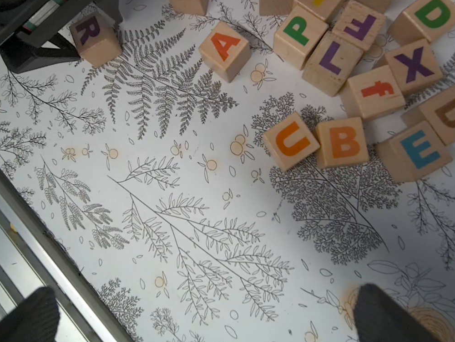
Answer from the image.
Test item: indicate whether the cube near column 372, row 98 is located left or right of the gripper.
right
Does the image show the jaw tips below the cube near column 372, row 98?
yes
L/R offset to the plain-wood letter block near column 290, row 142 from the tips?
right 0.06 metres
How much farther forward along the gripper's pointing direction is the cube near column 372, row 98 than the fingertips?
0.14 metres
